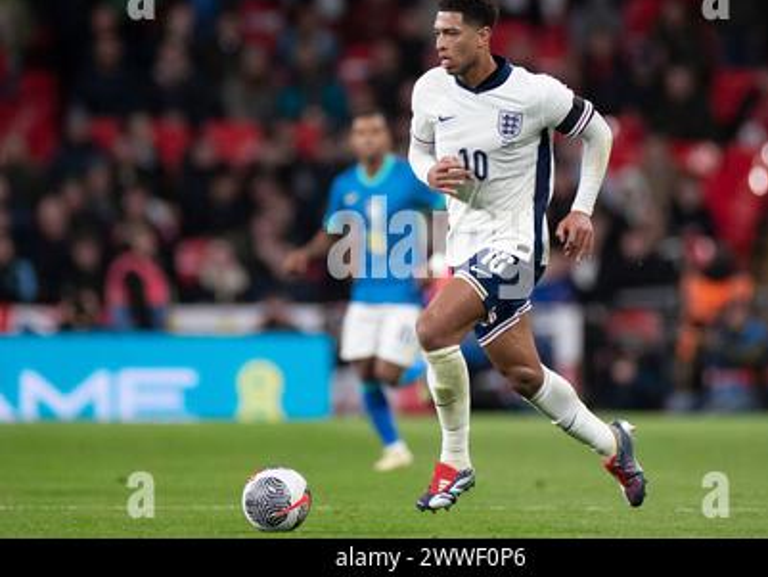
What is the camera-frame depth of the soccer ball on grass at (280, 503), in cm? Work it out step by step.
Edge pixels: (240, 499), (311, 499)
True size across the line of sight ≈ 31.7 cm
Size in the image = 311 - 240 = 71 px
Focal length ≈ 2040 px
Depth = focal length * true size / size in the image = 2040 * 31.7 / 71 = 910.8 cm
